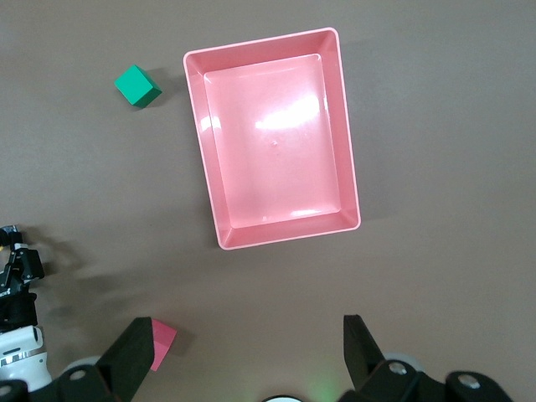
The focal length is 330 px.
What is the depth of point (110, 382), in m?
0.111
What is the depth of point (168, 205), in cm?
63.2
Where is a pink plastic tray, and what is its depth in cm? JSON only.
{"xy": [269, 98], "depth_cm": 59.5}
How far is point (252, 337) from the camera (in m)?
0.682
